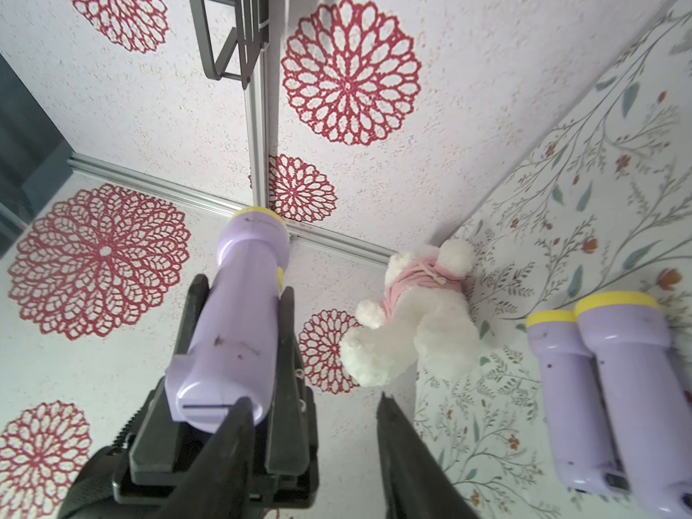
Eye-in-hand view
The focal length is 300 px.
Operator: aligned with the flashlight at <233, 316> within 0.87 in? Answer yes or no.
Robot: no
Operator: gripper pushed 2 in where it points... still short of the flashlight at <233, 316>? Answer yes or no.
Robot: no
